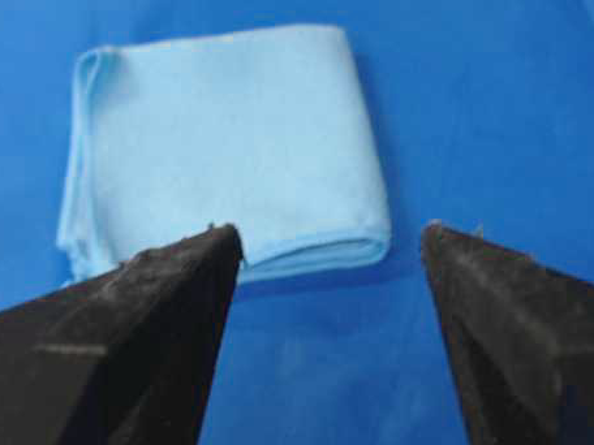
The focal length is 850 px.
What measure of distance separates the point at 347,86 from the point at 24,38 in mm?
202

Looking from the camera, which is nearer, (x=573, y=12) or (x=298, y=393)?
(x=298, y=393)

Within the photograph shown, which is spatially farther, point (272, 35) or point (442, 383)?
point (272, 35)

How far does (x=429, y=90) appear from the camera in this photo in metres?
0.439

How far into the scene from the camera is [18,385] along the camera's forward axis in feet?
0.255

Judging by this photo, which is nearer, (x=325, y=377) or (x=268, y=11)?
(x=325, y=377)

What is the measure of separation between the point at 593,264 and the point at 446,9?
0.191 m

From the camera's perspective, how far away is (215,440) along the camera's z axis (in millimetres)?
327

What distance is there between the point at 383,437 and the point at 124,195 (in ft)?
0.545

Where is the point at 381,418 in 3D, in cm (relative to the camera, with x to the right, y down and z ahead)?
(3.2, 7.5, 32.6)

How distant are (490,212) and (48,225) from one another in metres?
0.207

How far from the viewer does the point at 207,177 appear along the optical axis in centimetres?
39.9

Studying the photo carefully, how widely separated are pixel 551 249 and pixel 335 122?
121 mm

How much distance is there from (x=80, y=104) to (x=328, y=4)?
0.517ft

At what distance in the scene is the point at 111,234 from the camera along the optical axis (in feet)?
1.254

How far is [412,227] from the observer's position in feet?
1.255

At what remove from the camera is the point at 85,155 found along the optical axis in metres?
0.417

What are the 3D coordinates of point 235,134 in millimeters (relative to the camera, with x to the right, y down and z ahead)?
(-30, -43, 417)

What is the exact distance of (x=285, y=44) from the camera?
1.489ft

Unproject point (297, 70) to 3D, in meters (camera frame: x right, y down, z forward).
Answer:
(0.000, -0.079, 0.442)

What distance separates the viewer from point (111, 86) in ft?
1.464
